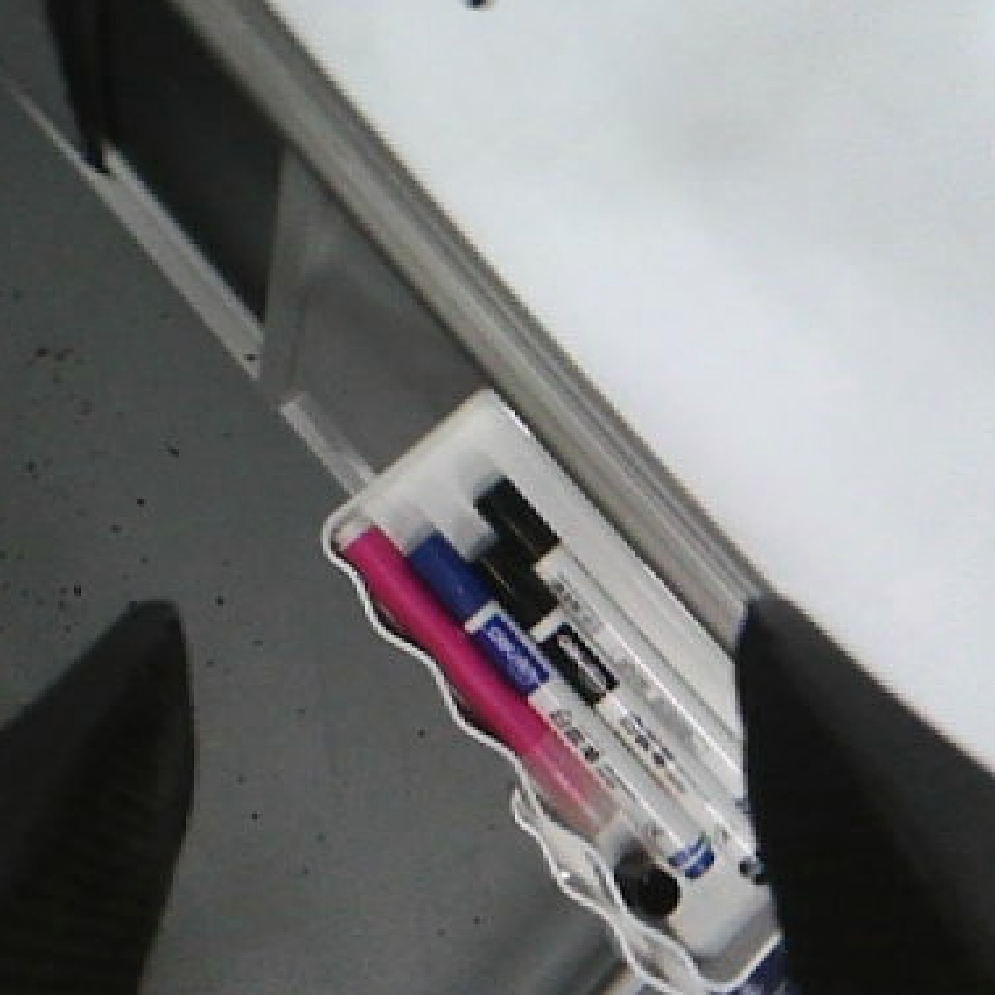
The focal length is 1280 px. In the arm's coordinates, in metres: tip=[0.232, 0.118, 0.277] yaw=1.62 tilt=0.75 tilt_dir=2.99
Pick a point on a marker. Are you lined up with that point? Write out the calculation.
Marker: at (657, 817)
Going straight down, the gripper lands at: (266, 840)
Error right in the image ~ 0.113 m
Error up in the image ~ -0.005 m
Image right, in the arm's axes = (cos(yaw), sin(yaw)) = (cos(1.62), sin(1.62)) = (-0.049, 0.999)
Image up, in the arm's axes = (-sin(yaw), cos(yaw)) = (-0.999, -0.049)
Move = error right * image right + error up * image up = 0.113 * (-0.049, 0.999) + (-0.005) * (-0.999, -0.049) = (-0.001, 0.113) m
New position = tip + move = (0.232, 0.118) + (-0.001, 0.113) = (0.231, 0.231) m
Distance to move = sqrt((-0.001)**2 + 0.113**2) = 0.113 m
Lined up (within 0.02 m)? 0.113 >= 0.02, so no
